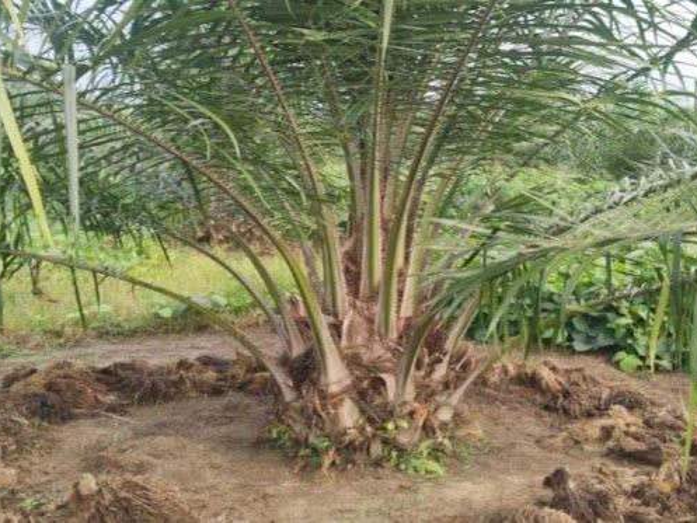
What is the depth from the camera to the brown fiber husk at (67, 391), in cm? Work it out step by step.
Edge pixels: (4, 378), (116, 403)
Actual size across the view ≈ 42.1 cm
Size in the image = √((116 − 4)² + (403 − 378)²) = 115 px
Focal length ≈ 830 px
Distance from the camera = focal length × actual size / size in the image = 830 × 42.1 / 115 = 303.9 cm
